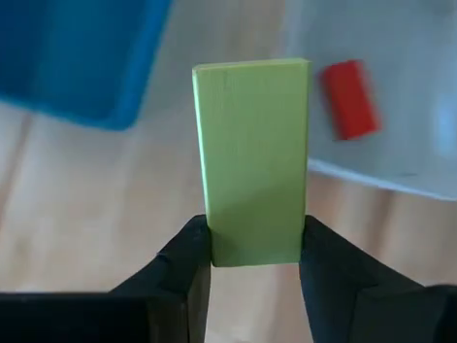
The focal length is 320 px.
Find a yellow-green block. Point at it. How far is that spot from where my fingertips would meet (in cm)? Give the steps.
Where the fingertips would meet: pixel (254, 232), depth: about 11.0 cm
Yellow-green block: pixel (249, 92), depth: about 8.1 cm
Forward = object depth - fingertip depth = 8.1 - 11.0 = -2.9 cm
Right of the fingertips: about -0.4 cm
Down from the fingertips: about -4.1 cm
Straight-line distance = sqrt(forward^2 + right^2 + down^2) = sqrt((-2.9)^2 + (-0.4)^2 + (-4.1)^2) = 5.0 cm
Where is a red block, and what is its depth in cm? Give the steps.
Pixel: (342, 82)
Opposite edges: (338, 63), (360, 136)
Apparent size = sqrt((360 - 338)^2 + (136 - 63)^2) = 76 px
Actual size: about 6.2 cm
Distance from the camera = focal length * actual size / apparent size = 320 * 6.2 / 76 = 26.1 cm
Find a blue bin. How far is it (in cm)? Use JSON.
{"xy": [53, 54], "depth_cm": 25.9}
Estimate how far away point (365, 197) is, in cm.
26.4
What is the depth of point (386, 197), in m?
0.265
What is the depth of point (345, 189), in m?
0.264
